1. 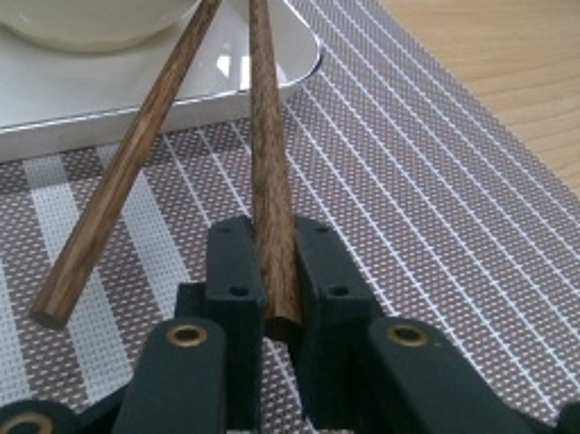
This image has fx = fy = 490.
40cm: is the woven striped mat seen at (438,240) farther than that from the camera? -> no
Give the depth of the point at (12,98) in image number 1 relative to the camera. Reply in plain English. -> The distance from the camera to the point at (12,98) in image number 1 comes out to 15.4cm.
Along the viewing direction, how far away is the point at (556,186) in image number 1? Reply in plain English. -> Looking through the camera, the point at (556,186) in image number 1 is about 20.9cm away.
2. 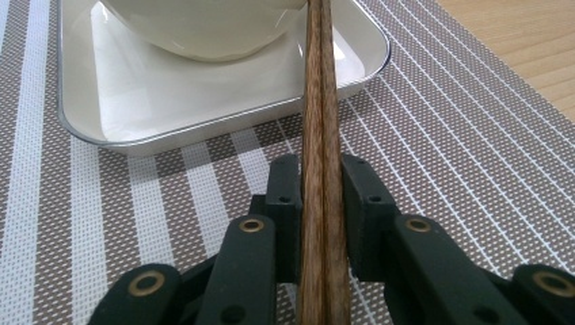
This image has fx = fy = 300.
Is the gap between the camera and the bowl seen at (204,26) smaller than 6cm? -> no
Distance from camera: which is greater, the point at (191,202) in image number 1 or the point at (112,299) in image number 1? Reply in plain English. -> Between the point at (191,202) in image number 1 and the point at (112,299) in image number 1, the one lying at greater depth is the point at (191,202) in image number 1.
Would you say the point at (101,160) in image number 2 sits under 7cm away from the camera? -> no
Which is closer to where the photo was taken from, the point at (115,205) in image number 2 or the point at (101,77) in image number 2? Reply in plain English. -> Between the point at (115,205) in image number 2 and the point at (101,77) in image number 2, the one more in the foreground is the point at (115,205) in image number 2.
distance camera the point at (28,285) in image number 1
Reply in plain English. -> Measured from the camera, the point at (28,285) in image number 1 is 11.9cm away.
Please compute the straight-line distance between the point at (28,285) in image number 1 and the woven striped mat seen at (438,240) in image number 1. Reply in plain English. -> In the real scene, the point at (28,285) in image number 1 and the woven striped mat seen at (438,240) in image number 1 are separated by 12.8cm, point to point.
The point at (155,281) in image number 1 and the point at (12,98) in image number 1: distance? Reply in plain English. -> A string stretched from the point at (155,281) in image number 1 to the point at (12,98) in image number 1 would measure 8.4cm.
